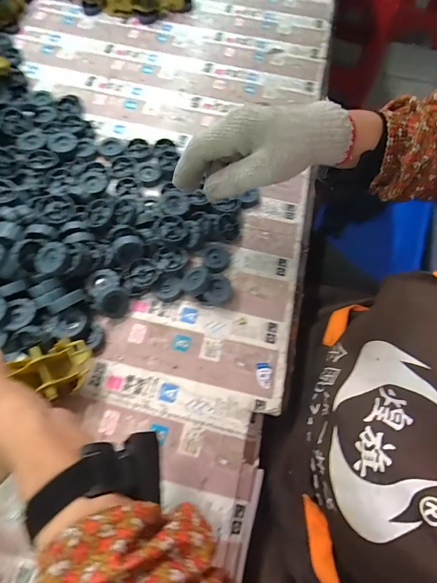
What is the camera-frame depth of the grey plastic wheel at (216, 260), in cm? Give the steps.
Opposite edges: (216, 244), (216, 272)
Actual size across the line of sight ≈ 3.7 cm
Size in pixels = 272 − 244 = 28 px
Focal length ≈ 320 px
Distance from the camera = focal length × actual size ÷ size in pixels = 320 × 3.7 ÷ 28 = 42.3 cm
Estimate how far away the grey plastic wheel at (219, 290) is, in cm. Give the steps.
Opposite edges: (217, 274), (217, 307)
Actual size across the line of sight ≈ 4.2 cm
Size in pixels = 307 − 274 = 33 px
Distance from the camera = focal length × actual size ÷ size in pixels = 320 × 4.2 ÷ 33 = 40.7 cm
